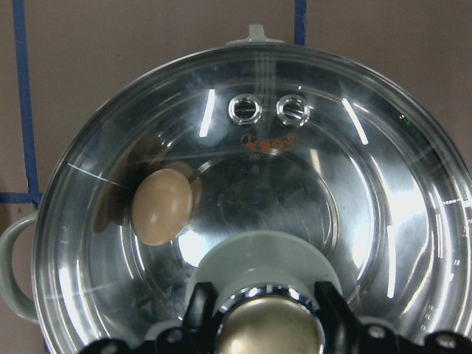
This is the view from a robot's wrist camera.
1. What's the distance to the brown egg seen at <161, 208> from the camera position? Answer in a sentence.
From the viewpoint of this photo, the brown egg seen at <161, 208> is 23.7 cm away.
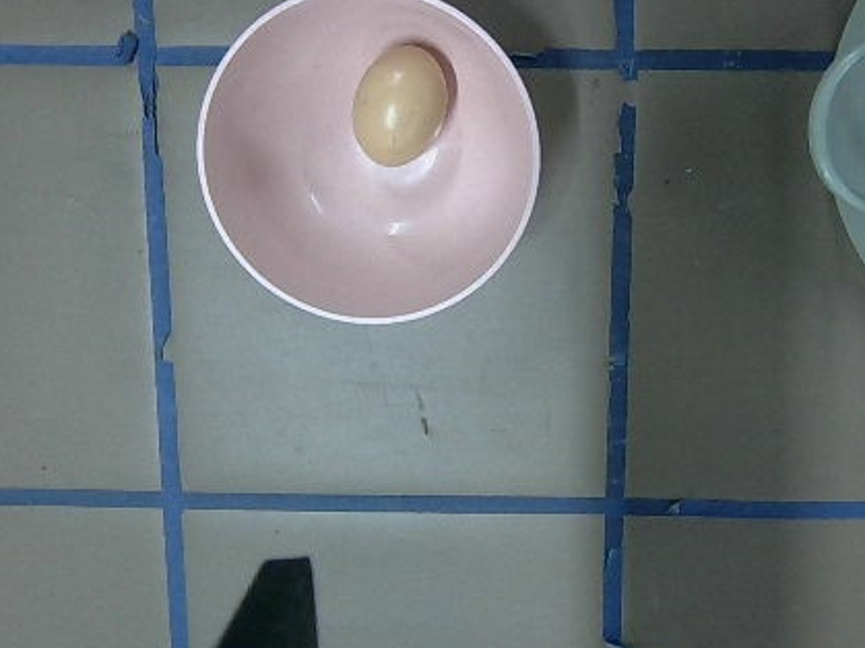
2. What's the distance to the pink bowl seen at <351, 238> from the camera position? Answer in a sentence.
From the viewpoint of this photo, the pink bowl seen at <351, 238> is 47.4 cm away.
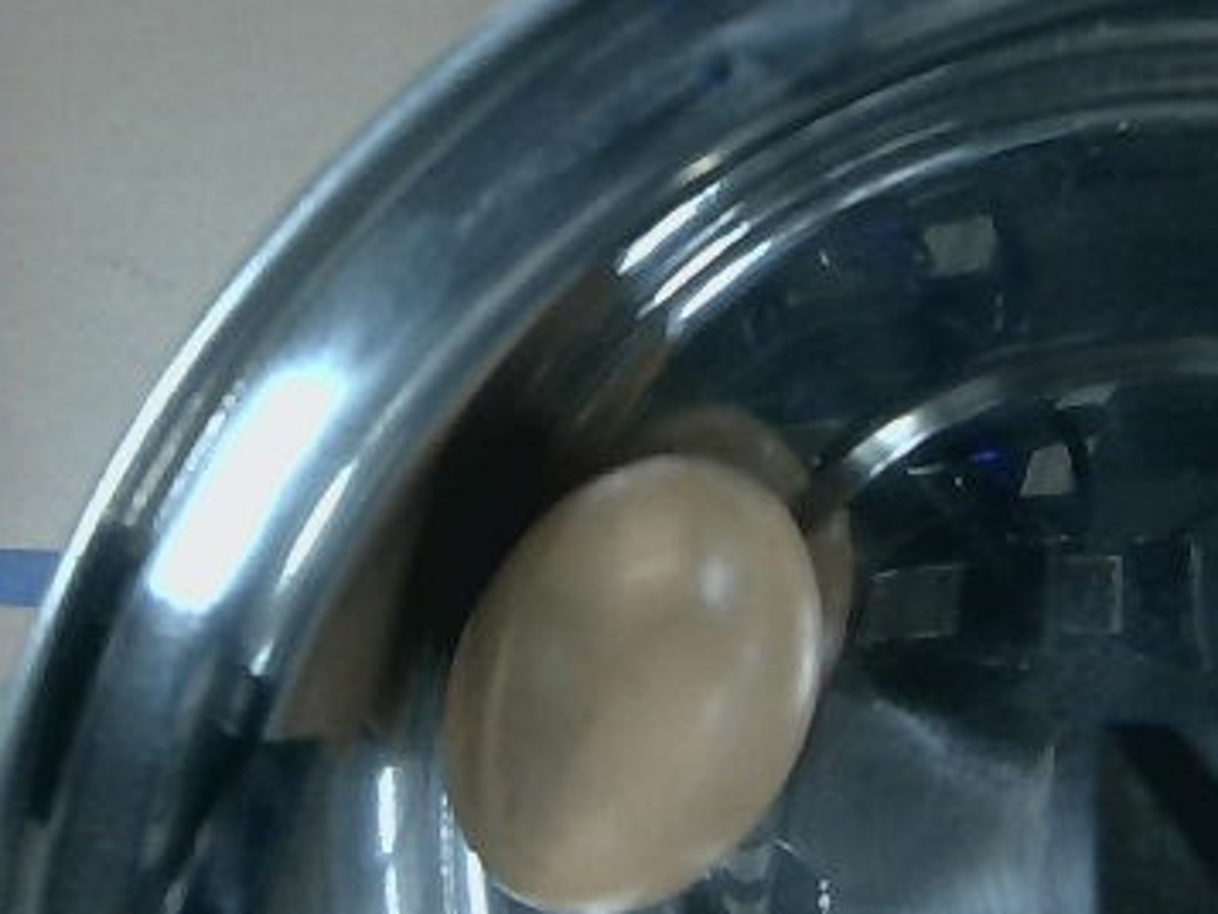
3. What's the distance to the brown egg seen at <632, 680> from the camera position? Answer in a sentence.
From the viewpoint of this photo, the brown egg seen at <632, 680> is 18.9 cm away.
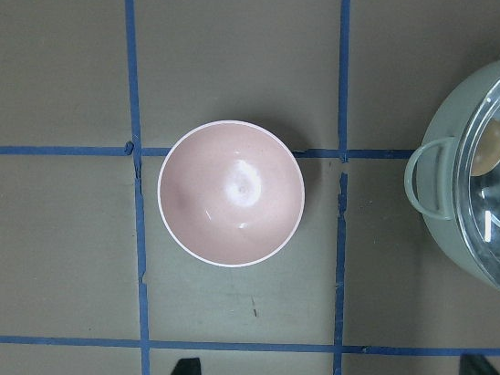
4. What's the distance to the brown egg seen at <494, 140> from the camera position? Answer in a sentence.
From the viewpoint of this photo, the brown egg seen at <494, 140> is 40.4 cm away.
